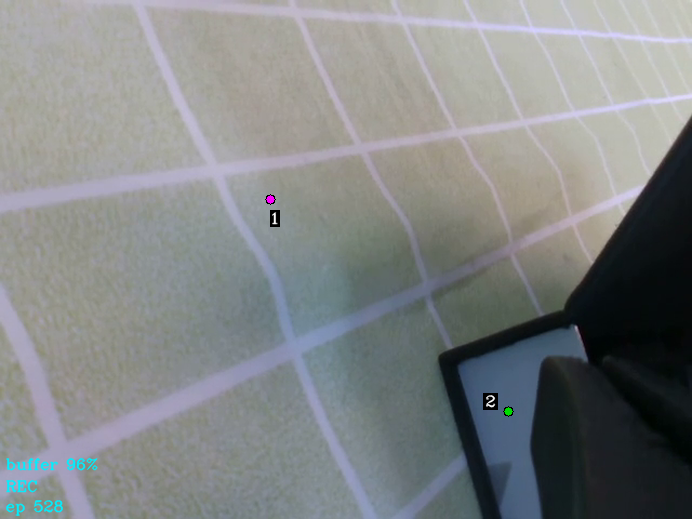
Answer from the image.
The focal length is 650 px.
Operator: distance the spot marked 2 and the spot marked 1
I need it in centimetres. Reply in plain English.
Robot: It's about 7.2 cm.
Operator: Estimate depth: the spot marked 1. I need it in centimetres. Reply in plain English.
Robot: It's roughly 13.9 cm from the lens.
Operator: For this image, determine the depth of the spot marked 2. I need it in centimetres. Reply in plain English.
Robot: It's 14.9 cm away.
